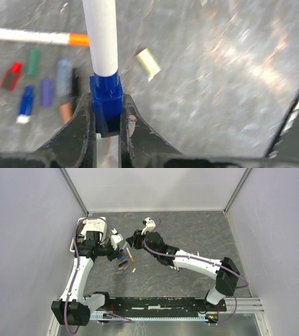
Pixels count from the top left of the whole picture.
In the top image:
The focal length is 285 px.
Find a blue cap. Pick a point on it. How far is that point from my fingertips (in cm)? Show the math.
Where the fingertips would meet: pixel (109, 100), depth ≈ 14.9 cm
Blue cap: pixel (106, 92), depth ≈ 11.2 cm
Forward = object depth - fingertip depth = 11.2 - 14.9 = -3.7 cm
Right of the fingertips ≈ -0.1 cm
Down from the fingertips ≈ -0.8 cm
Distance = √(forward² + right² + down²) = √((-3.7)² + (-0.1)² + (-0.8)²) = 3.8 cm
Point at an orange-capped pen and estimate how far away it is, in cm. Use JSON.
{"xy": [37, 37], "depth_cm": 33.2}
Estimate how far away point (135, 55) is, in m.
0.34
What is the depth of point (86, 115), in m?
0.11
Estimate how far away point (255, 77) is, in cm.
33.5
